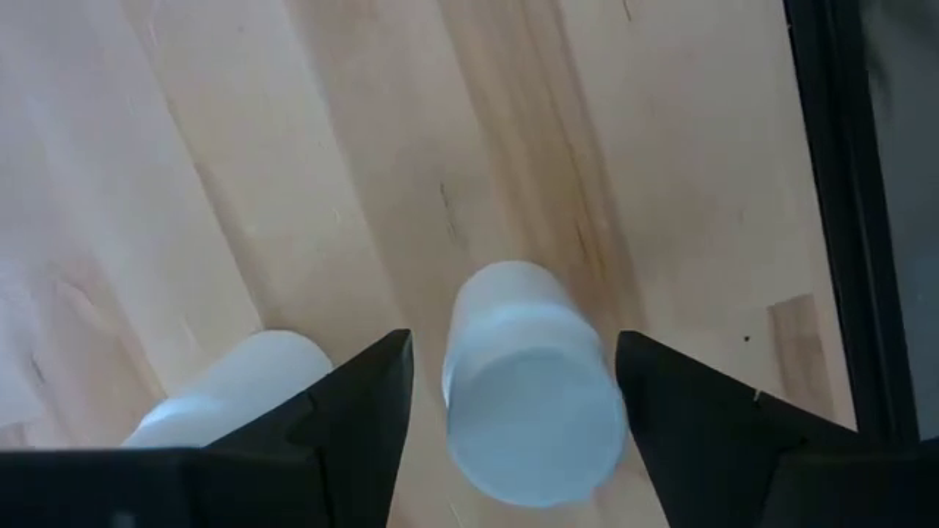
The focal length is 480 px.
fingers to the white bottle at <536, 417> how far
Use a full sentence.
Answer: The Euclidean distance from the gripper fingertips to the white bottle at <536, 417> is 25 millimetres.
